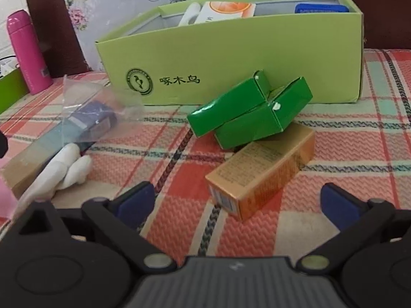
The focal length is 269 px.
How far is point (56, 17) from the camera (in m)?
0.448
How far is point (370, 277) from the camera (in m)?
0.047
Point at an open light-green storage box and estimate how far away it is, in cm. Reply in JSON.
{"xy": [235, 72], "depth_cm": 25.1}
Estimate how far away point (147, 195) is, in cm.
11.7
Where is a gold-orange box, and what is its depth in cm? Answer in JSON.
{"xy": [264, 170], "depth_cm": 16.5}
